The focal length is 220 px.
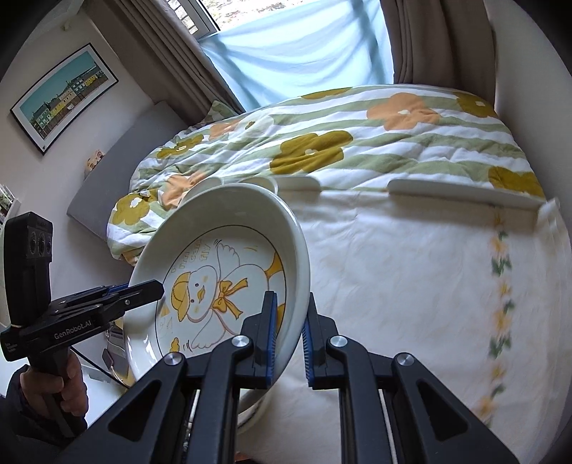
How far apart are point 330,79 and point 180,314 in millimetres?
1397

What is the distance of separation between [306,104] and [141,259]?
996mm

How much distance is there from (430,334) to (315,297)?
13.9 centimetres

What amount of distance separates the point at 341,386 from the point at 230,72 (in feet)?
5.40

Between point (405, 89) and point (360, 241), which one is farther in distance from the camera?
point (405, 89)

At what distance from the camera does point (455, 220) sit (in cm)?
21.9

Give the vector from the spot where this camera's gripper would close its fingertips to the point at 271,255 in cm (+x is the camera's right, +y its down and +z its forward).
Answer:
(-1.1, -2.9, 1.2)

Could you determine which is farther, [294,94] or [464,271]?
[294,94]

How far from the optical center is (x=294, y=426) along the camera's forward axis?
174 mm

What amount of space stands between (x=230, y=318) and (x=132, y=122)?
5.397 ft

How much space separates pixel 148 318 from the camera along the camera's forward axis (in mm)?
162

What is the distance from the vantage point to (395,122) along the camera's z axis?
613 millimetres

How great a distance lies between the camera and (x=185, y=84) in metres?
1.09

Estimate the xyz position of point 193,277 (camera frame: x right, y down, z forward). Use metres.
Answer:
(-0.077, 0.028, 0.167)

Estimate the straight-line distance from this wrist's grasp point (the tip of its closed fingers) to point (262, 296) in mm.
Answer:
17

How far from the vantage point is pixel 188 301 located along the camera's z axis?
15.9 cm

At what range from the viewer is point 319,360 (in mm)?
69

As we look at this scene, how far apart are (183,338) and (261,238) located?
0.10 meters

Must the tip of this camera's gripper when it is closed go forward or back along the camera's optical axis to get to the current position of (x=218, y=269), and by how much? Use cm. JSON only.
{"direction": "forward", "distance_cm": 3.0}

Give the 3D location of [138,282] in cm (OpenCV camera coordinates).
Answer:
(-14.2, 3.7, 17.2)

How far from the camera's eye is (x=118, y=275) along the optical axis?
108.4cm

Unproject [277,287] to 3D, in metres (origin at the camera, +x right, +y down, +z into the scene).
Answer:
(-0.006, 0.027, 0.131)

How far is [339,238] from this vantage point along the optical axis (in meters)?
0.28

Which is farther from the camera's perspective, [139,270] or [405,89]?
[405,89]

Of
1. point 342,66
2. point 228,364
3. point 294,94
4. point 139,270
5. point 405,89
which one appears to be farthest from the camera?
point 294,94

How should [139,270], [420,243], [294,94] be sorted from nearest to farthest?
[139,270] → [420,243] → [294,94]

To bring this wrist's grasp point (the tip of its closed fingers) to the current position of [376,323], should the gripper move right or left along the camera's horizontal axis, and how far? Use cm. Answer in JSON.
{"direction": "right", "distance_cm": 9.2}
